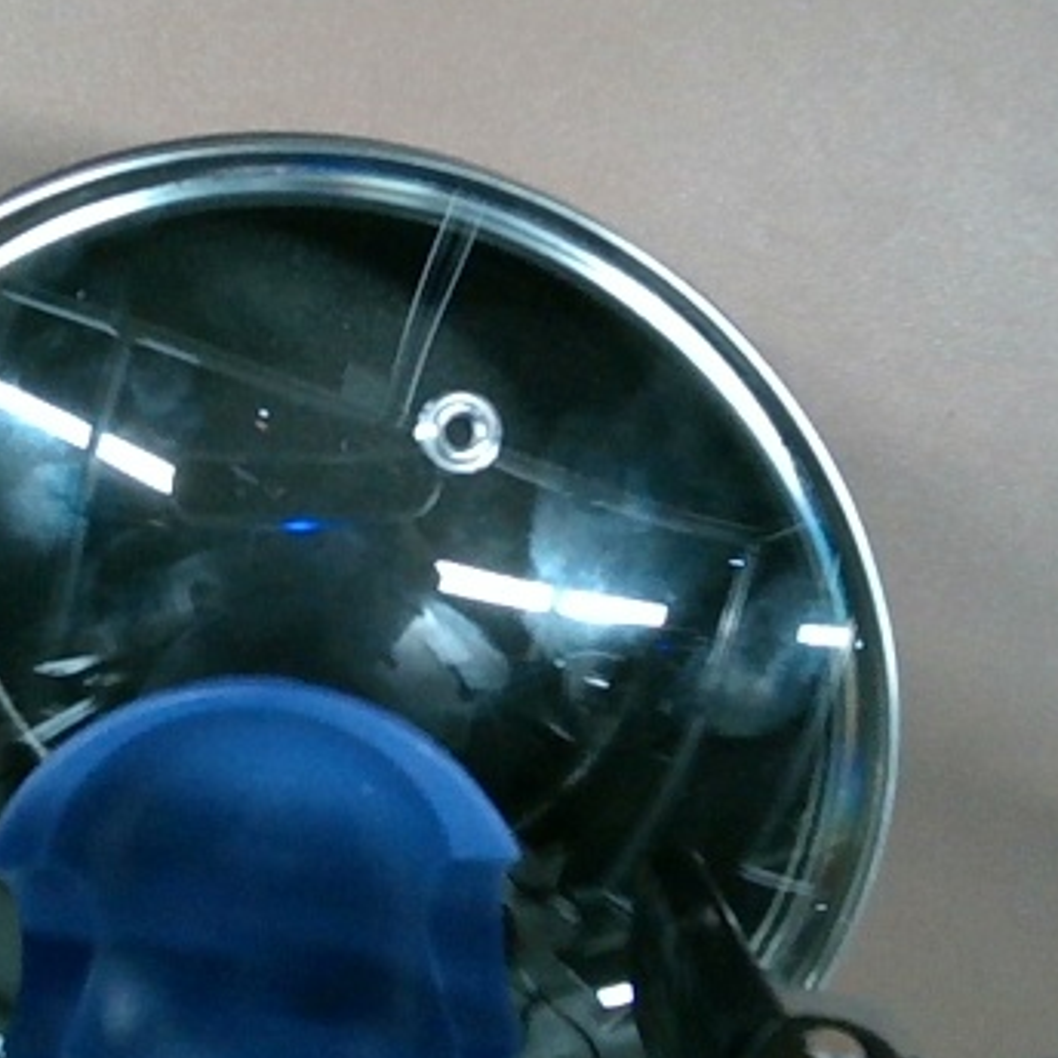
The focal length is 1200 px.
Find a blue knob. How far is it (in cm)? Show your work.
Position in the image: (256, 924)
Opposite edges: (22, 944), (505, 927)
Apparent size = sqrt((505 - 22)**2 + (944 - 927)**2) = 483 px
True size ~ 5.4 cm
Depth = focal length * true size / apparent size = 1200 * 5.4 / 483 = 13.4 cm
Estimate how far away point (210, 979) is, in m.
0.13
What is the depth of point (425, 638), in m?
0.17
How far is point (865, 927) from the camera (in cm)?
26.8
